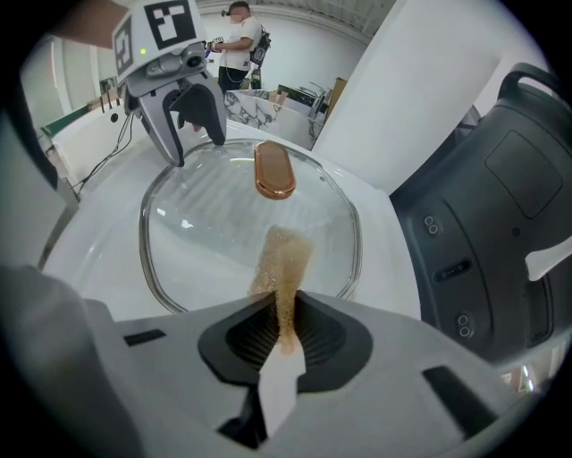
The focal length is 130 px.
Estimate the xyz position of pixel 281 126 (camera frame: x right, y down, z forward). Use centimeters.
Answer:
(-3.0, -43.9, 53.1)

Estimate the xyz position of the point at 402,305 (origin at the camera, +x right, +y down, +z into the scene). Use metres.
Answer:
(0.165, 0.118, 0.141)

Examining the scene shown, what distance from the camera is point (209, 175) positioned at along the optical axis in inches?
7.61

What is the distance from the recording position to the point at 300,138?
55.6 centimetres

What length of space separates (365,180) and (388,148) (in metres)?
0.099

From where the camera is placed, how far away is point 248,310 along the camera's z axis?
0.217 ft

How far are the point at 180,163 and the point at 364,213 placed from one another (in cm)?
30.1

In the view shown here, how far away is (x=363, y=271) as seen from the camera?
0.167 m

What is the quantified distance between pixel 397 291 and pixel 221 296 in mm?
240

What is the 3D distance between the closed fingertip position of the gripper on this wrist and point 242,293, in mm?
61

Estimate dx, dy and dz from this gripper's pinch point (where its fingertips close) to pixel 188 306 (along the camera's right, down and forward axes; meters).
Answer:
(-0.098, 0.034, 0.002)

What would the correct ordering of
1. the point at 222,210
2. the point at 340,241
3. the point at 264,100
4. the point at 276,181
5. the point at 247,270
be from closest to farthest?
the point at 276,181, the point at 247,270, the point at 222,210, the point at 340,241, the point at 264,100

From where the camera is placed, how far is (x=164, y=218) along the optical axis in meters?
0.137

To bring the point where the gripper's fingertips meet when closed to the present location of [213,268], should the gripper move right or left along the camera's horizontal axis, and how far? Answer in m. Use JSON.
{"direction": "left", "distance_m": 0.081}

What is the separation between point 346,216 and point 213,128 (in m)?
0.264

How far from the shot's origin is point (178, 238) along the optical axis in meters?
0.138

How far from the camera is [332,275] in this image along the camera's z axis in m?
0.168

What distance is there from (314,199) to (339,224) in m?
0.069

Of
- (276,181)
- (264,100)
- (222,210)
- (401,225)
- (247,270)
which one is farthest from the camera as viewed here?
(264,100)

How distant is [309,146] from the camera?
0.575 metres

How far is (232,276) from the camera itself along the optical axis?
145 millimetres

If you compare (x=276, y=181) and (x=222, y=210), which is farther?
(x=222, y=210)

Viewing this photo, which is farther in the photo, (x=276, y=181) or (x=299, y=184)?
(x=299, y=184)

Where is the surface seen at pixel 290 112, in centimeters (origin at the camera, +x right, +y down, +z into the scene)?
(0.6, -47.4, 47.6)

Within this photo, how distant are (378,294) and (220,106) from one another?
352 mm

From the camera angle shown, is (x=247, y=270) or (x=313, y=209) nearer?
(x=247, y=270)

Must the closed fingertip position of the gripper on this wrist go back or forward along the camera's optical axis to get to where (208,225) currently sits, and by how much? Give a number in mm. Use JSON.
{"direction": "forward", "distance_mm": 57}
